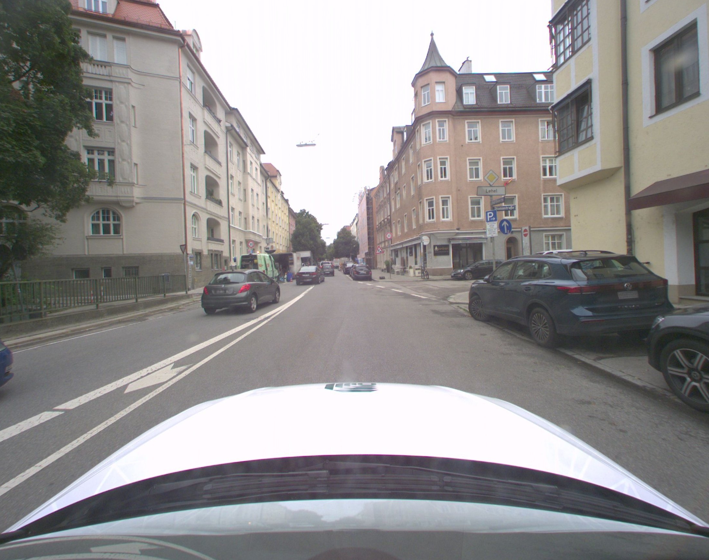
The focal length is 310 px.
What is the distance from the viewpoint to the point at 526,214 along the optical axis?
91.1 feet

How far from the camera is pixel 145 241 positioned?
851 inches

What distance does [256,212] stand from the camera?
137 feet

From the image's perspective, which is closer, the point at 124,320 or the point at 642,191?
the point at 642,191

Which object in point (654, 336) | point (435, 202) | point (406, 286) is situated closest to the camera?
point (654, 336)

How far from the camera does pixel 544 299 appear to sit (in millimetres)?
5669

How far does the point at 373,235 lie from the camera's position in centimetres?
6380

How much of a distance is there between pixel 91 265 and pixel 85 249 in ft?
3.56

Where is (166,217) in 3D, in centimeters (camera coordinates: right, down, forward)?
(-1350, -443, 2204)

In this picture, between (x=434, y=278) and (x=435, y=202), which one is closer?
(x=434, y=278)

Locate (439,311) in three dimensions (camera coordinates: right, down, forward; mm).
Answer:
(2752, 986, 10319)

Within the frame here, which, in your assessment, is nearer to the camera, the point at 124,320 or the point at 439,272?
the point at 124,320

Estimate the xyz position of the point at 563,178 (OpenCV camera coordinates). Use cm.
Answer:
(774, -373, 1168)

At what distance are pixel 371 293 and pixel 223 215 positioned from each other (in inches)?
850

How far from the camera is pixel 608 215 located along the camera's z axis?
33.9 ft

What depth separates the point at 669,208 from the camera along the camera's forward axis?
8.48 metres

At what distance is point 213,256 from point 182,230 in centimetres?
565

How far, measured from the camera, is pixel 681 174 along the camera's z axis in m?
8.12

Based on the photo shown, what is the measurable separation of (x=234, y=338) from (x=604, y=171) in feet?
39.3

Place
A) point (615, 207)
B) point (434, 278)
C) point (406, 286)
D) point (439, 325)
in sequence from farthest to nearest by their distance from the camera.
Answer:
point (434, 278)
point (406, 286)
point (615, 207)
point (439, 325)

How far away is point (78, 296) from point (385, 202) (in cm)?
4373

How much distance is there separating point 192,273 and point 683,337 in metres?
25.8

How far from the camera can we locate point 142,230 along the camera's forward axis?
70.6 feet
